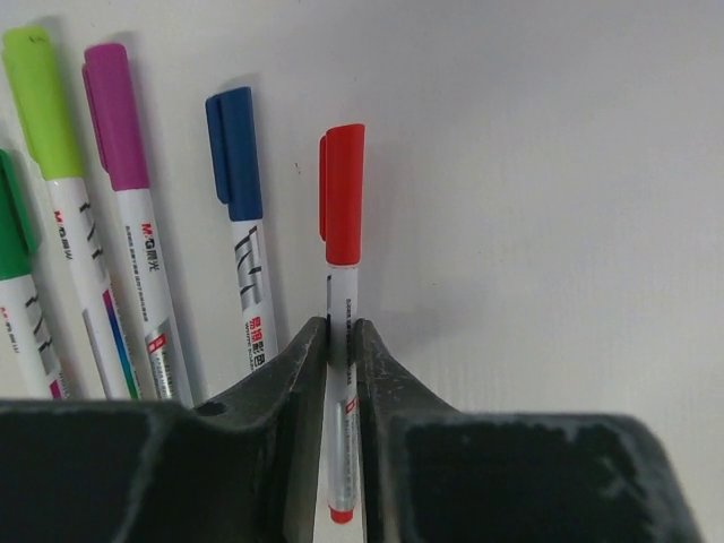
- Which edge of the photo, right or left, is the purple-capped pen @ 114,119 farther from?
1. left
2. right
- 2.
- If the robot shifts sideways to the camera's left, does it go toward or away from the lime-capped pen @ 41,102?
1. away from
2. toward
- 2.
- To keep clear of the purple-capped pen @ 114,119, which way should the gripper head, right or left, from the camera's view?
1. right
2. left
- 1.
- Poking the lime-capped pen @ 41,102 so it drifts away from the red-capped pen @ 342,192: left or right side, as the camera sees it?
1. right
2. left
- 1.
